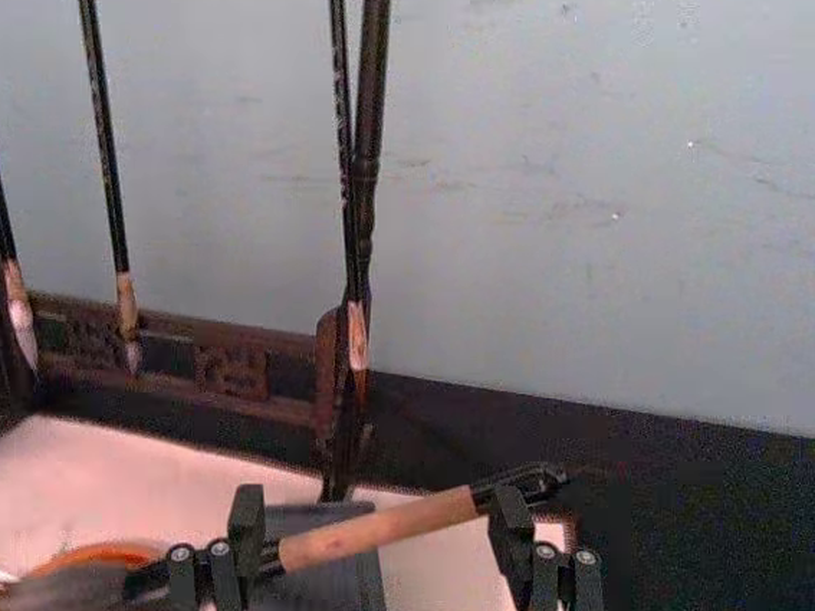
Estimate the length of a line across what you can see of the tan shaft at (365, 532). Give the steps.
True size ≈ 8.1 cm
Endpoints: (279, 558), (472, 501)
Size in the image = √((472 - 279)² + (558 - 501)²) = 201 px
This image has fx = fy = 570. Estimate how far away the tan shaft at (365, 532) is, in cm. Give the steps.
Depth = focal length · true size / size in the image = 570 · 8.1 / 201 = 23.0 cm
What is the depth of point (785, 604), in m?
0.295
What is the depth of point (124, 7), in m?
0.433
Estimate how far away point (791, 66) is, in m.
0.342
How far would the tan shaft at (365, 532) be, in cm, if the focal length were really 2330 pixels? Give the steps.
Depth = focal length · true size / size in the image = 2330 · 8.1 / 201 = 93.9 cm
